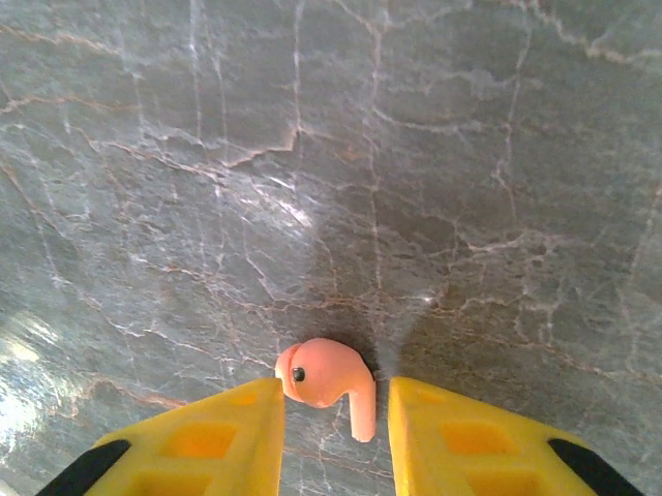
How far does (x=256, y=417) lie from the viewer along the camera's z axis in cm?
7.1

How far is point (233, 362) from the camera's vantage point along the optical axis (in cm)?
11.4

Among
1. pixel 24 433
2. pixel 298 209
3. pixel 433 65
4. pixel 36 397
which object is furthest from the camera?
pixel 24 433

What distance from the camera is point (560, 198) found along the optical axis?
66 millimetres

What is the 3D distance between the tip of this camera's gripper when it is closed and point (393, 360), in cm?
1.6

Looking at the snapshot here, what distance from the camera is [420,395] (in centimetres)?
8.0

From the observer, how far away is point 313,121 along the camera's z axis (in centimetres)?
7.5

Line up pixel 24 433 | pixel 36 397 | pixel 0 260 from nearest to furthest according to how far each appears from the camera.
pixel 0 260, pixel 36 397, pixel 24 433

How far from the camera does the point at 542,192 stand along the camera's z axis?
6.7cm

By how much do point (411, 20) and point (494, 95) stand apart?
1.7 centimetres

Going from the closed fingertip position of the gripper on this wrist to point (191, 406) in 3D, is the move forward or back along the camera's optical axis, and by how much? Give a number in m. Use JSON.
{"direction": "back", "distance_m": 0.018}

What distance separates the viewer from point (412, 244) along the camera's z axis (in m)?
0.08

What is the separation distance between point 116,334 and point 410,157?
0.362 feet

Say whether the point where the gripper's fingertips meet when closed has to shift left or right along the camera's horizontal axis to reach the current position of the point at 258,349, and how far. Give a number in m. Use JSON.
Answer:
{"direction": "left", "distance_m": 0.021}

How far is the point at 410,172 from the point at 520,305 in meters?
0.03

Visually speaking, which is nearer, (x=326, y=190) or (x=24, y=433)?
(x=326, y=190)

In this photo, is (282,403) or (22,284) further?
(22,284)

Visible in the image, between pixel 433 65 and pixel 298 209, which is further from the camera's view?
pixel 298 209

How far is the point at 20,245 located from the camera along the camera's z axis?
0.411 feet

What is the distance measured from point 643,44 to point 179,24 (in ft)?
0.25

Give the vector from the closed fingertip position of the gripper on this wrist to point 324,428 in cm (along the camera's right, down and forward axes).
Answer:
(-0.3, 1.7, 2.0)

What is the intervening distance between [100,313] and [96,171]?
0.05 m

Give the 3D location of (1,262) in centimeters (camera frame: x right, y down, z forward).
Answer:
(-11.1, 0.6, 13.4)

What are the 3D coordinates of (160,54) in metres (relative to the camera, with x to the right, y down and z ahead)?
(-0.034, -0.038, 0.079)

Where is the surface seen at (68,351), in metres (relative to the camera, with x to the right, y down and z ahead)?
(-0.096, 0.039, 0.144)

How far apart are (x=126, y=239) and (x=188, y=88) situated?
4.8 cm

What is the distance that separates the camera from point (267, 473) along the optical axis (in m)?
0.07
